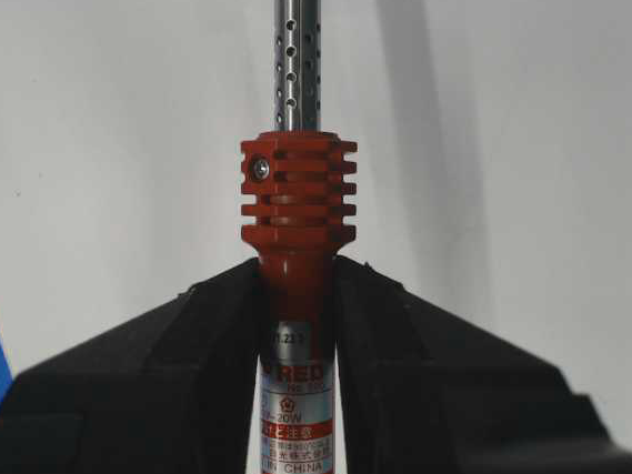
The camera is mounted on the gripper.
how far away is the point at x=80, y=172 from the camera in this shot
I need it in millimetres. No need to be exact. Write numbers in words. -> two hundred twelve millimetres
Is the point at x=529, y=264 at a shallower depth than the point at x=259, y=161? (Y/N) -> N
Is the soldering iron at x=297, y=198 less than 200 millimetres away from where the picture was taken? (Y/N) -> Y
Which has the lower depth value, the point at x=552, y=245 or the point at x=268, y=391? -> the point at x=268, y=391
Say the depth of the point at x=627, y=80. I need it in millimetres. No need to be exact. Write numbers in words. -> two hundred nineteen millimetres
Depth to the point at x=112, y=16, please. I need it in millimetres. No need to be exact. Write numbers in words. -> one hundred ninety-eight millimetres
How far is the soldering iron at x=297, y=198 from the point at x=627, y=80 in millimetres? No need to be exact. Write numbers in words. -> one hundred twenty-eight millimetres
